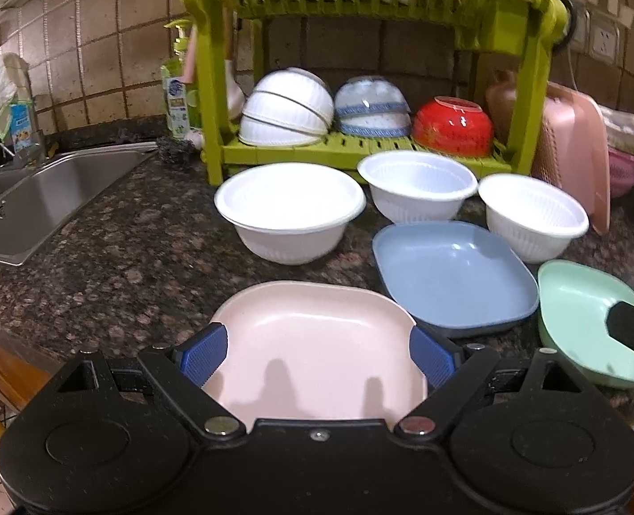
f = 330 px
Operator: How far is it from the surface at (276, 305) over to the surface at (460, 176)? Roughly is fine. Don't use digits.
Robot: ten inches
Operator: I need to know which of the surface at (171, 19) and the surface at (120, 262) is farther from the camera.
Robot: the surface at (171, 19)
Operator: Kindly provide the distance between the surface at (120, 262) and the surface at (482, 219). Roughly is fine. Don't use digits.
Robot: sixteen inches
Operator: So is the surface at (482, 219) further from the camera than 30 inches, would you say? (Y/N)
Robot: N
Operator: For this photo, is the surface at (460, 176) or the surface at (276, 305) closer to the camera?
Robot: the surface at (276, 305)
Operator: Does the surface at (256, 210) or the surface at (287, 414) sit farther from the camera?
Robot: the surface at (256, 210)
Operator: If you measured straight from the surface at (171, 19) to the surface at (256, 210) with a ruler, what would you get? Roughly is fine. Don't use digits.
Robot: twenty-three inches
